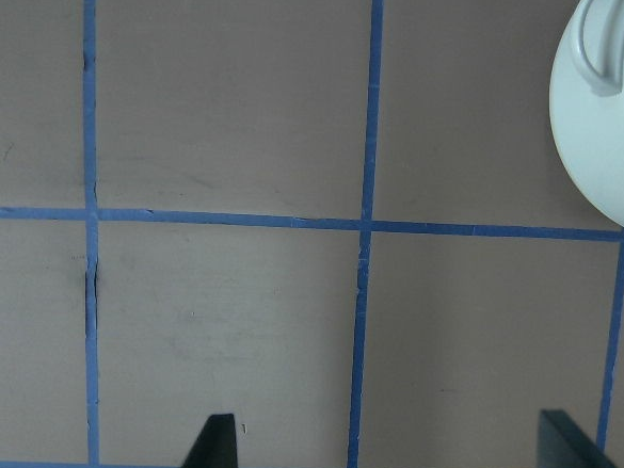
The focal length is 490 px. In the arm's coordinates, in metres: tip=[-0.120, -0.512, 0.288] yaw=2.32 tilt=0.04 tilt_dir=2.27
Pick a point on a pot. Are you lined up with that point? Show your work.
Pot: pixel (617, 136)
Spot straight below the gripper: (346, 275)
Error right in the picture: about 0.175 m
Error up in the picture: about 0.109 m
Picture right, in the arm's axes = (cos(yaw), sin(yaw)) = (cos(2.32), sin(2.32)) = (-0.681, 0.732)
Picture up, in the arm's axes = (-sin(yaw), cos(yaw)) = (-0.732, -0.681)
Move = error right * picture right + error up * picture up = 0.175 * (-0.681, 0.732) + 0.109 * (-0.732, -0.681) = (-0.199, 0.054) m
Goal = tip + move = (-0.120, -0.512) + (-0.199, 0.054) = (-0.319, -0.458) m
Length of the move = sqrt((-0.199)^2 + 0.054^2) = 0.206 m
Lined up (within 0.02 m)? 0.206 >= 0.02, so no
